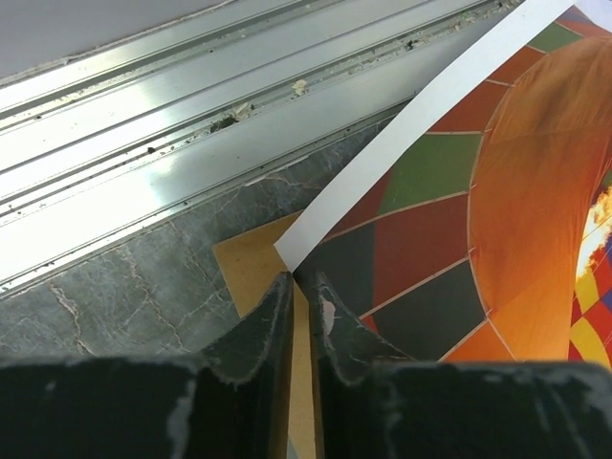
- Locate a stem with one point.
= No stem visible.
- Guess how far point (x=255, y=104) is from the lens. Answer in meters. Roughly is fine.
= 0.18
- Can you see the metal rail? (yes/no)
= Yes.
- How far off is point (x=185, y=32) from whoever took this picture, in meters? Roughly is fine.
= 0.18
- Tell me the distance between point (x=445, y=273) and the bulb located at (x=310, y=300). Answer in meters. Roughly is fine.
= Not in this picture.
